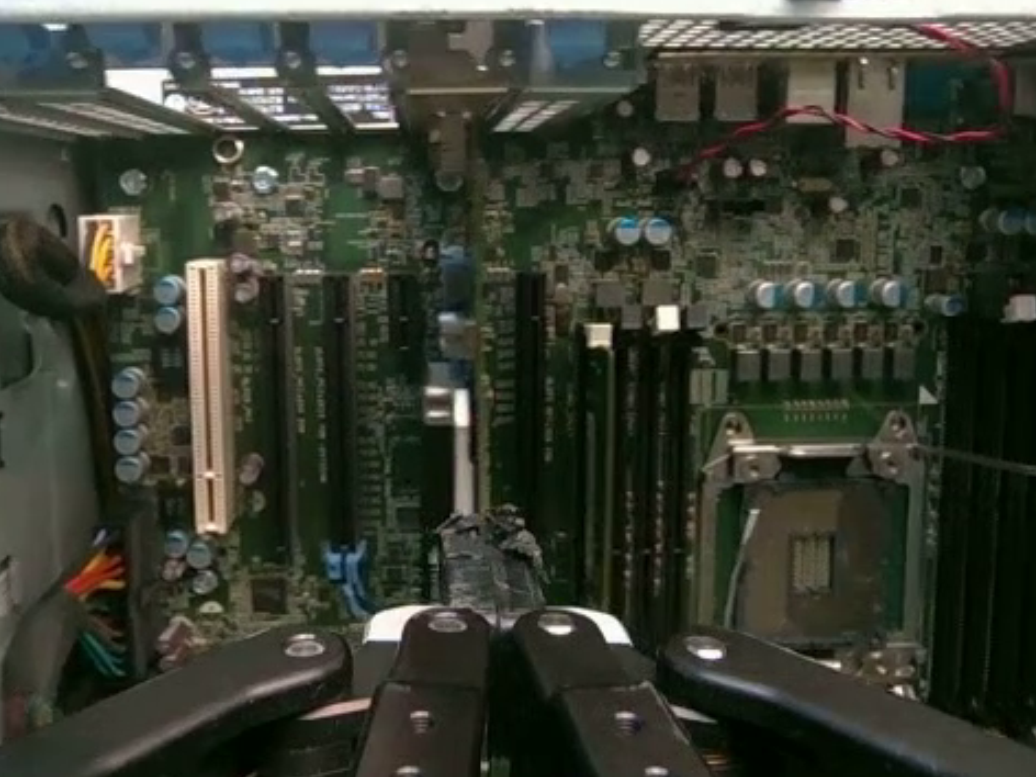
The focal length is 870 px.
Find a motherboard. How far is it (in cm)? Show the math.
Position in the image: (648, 334)
Endpoints: (113, 330), (946, 374)
Span in the image = √((946 - 113)² + (374 - 330)²) = 834 px
True span ≈ 27.4 cm
Distance from the camera = focal length × true span / span in the image = 870 × 27.4 / 834 = 28.6 cm
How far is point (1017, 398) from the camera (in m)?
0.285
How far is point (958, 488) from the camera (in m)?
0.289
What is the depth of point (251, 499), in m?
0.283
